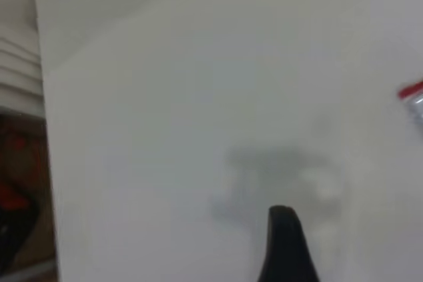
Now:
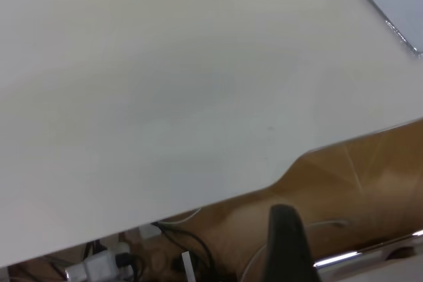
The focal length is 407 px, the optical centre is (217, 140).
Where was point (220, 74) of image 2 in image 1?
[315, 239]
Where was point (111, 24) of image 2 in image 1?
[229, 180]
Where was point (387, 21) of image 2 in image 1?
out of view
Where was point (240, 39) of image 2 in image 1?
[336, 211]
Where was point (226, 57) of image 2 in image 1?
[322, 225]
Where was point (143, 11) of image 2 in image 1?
[256, 172]
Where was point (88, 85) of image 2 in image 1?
[207, 231]
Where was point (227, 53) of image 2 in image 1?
[323, 221]
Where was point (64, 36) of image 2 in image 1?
[192, 186]
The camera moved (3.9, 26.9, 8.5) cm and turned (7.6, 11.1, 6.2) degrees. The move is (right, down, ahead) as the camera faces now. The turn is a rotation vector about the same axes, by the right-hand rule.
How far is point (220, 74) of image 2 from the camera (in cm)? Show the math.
Match in image 1: (315, 239)
Lens distortion: small
With the camera's turn undone = (315, 239) rotated by (-7.6, -11.1, -6.2) degrees = (250, 287)
Shift in y = 287 - 74 = 213 px
Pixels from centre = 287 - 140 = 147 px
Depth = (focal length * move down - pixels from centre * move ahead) / shift = (407 * 26.9 - 147 * 8.5) / 213 = (10948.3 - 1249.5) / 213 = 9698.8 / 213 = 45.5 cm
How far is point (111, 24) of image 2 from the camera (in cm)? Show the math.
Match in image 1: (229, 180)
Lens distortion: small
With the camera's turn undone = (229, 180) rotated by (-7.6, -11.1, -6.2) degrees = (156, 239)
Shift in y = 239 - 24 = 215 px
Pixels from centre = 239 - 140 = 99 px
Depth = (focal length * move down - pixels from centre * move ahead) / shift = (407 * 26.9 - 99 * 8.5) / 215 = (10948.3 - 841.5) / 215 = 10106.8 / 215 = 47.0 cm
